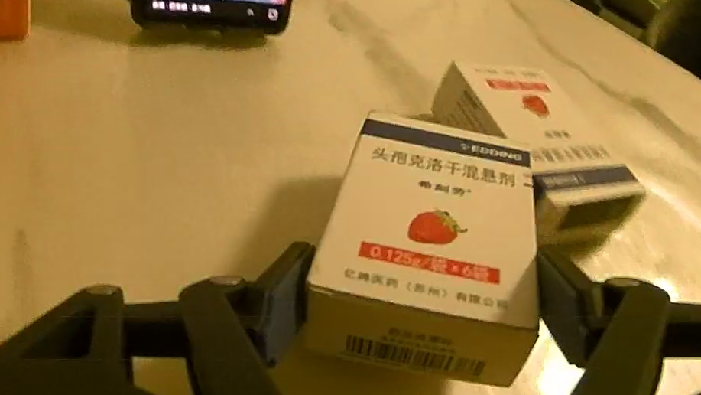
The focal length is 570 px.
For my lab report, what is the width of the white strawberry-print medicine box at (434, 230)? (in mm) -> 50 millimeters
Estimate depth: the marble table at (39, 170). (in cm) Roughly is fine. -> 15 centimeters
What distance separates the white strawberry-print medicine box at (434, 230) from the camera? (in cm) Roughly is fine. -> 14 centimeters
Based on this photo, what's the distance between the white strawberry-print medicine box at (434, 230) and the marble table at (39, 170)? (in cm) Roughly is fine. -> 12 centimeters
